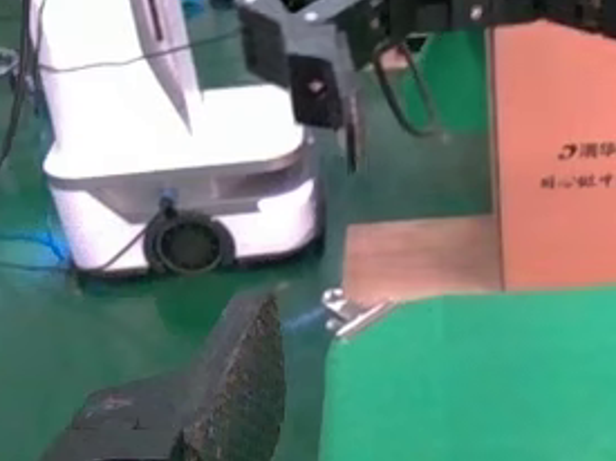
What depth does the camera see the tall carton at (feet)? Round it. Just the number. -> 5
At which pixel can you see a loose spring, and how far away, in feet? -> not in this picture
